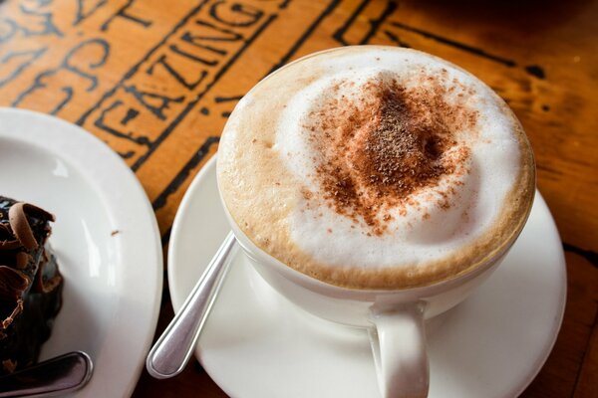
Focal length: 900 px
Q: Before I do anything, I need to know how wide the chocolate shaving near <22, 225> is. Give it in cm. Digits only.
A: 1.2
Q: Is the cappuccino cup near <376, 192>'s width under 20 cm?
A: yes
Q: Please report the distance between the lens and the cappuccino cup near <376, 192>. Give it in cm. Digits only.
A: 30.0
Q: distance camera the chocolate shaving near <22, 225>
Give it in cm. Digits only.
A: 31.6
